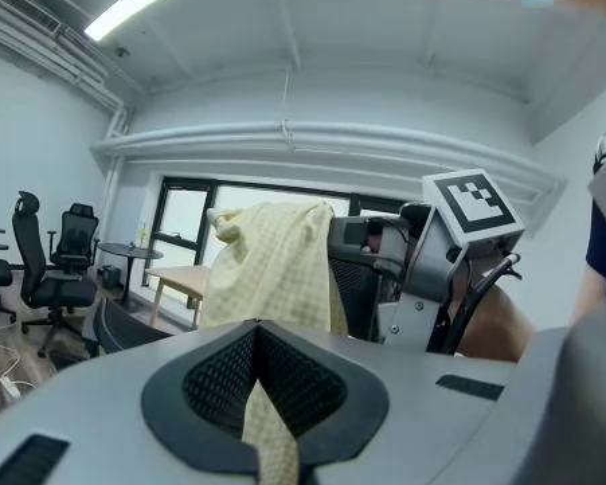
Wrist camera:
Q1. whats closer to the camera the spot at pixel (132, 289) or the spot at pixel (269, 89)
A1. the spot at pixel (269, 89)

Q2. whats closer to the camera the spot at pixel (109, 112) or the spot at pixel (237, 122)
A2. the spot at pixel (237, 122)

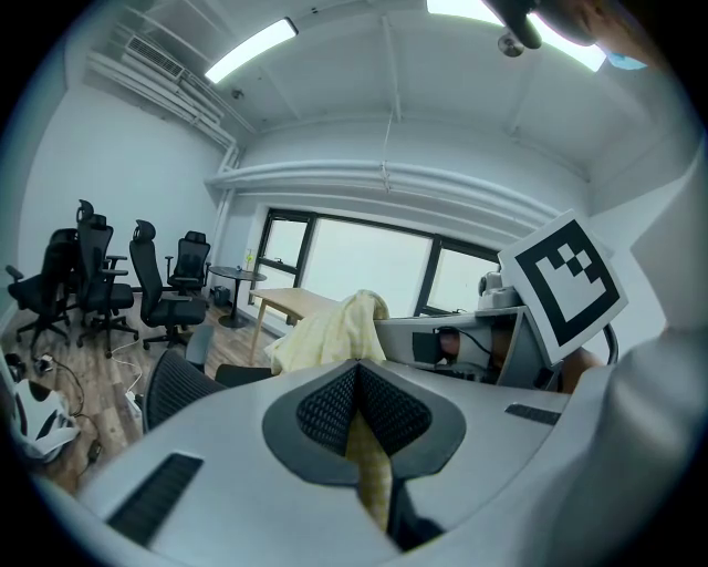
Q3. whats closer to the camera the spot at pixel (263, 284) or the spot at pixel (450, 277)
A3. the spot at pixel (450, 277)

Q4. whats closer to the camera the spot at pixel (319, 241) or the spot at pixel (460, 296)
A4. the spot at pixel (460, 296)

